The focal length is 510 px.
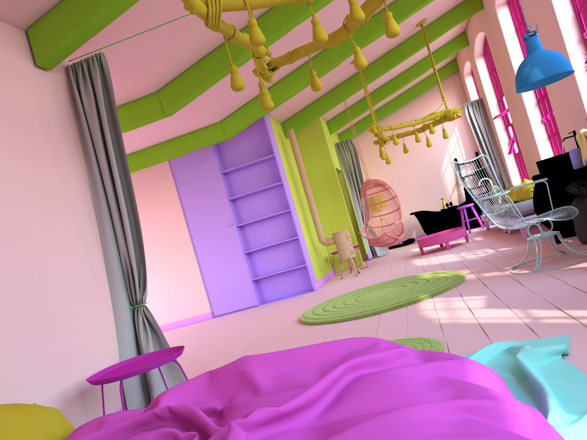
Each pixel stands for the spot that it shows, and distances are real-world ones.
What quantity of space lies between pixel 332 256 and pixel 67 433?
8308 mm

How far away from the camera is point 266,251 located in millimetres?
8672

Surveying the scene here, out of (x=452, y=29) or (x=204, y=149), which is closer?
(x=204, y=149)

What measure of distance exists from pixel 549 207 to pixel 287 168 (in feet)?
14.3

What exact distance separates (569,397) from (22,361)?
2.75m

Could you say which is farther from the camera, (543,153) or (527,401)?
(543,153)

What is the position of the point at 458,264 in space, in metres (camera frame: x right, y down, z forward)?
(2.15, 0.50, 6.62)

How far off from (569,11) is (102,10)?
5082 millimetres

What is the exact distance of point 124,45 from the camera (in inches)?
180

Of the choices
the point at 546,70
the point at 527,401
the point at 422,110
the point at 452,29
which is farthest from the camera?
the point at 422,110

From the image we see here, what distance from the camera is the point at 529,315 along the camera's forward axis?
3.34 meters

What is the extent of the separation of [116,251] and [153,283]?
5149mm

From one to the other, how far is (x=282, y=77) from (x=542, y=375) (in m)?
5.99

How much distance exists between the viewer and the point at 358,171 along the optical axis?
11.6 meters

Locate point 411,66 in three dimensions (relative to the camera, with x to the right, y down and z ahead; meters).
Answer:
(2.54, -3.44, 10.95)

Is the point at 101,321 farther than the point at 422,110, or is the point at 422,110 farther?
the point at 422,110

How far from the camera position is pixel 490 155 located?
10.9 m

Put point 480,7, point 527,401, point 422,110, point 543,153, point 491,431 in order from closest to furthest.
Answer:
1. point 491,431
2. point 527,401
3. point 543,153
4. point 480,7
5. point 422,110

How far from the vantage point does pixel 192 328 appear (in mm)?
8066

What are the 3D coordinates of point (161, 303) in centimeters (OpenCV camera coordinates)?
(-231, 136, 887)

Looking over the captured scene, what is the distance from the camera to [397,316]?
14.7 ft

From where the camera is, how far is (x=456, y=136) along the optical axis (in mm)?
12915

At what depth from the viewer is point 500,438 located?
127 centimetres
